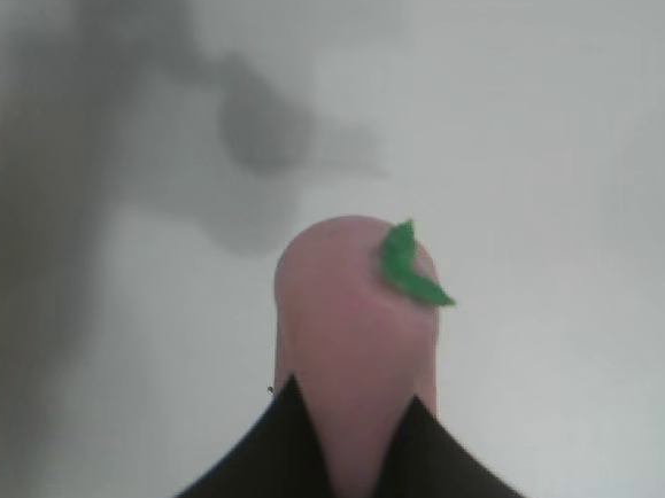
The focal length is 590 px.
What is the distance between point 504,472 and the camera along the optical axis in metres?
0.274

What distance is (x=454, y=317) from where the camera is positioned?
0.928ft

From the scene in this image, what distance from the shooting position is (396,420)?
0.087 meters

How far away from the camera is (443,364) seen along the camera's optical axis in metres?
0.281

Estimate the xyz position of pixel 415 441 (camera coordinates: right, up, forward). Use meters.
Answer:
(0.011, -0.026, 0.082)

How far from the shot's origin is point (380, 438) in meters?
0.082

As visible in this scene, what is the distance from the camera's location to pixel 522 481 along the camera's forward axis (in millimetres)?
272

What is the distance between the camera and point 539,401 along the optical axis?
0.276 meters

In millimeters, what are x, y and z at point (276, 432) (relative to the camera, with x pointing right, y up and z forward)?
(-8, -26, 84)

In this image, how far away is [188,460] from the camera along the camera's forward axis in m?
0.283

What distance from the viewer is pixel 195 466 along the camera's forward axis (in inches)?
11.12

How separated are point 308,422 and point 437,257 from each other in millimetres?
208

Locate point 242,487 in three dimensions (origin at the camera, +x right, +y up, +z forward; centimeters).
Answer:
(-1.0, -2.7, 7.0)
